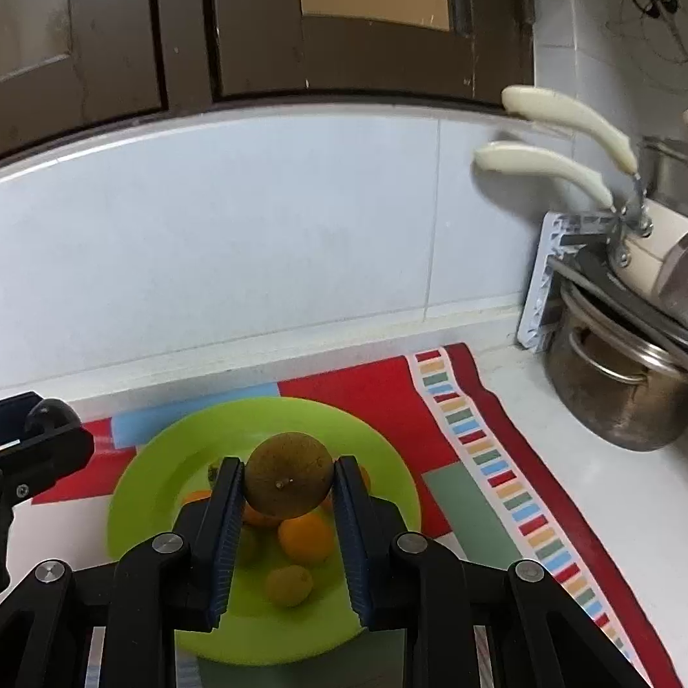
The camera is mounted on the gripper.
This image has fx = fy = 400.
[request] The brown kiwi: how wide (millimetres)?
[reply] Approximately 25 millimeters.
[request] Please compute the straight-line distance between the green plate near (258,632) and the brown kiwi near (287,477). Report lengths in millimetres.
[reply] I get 151 millimeters.
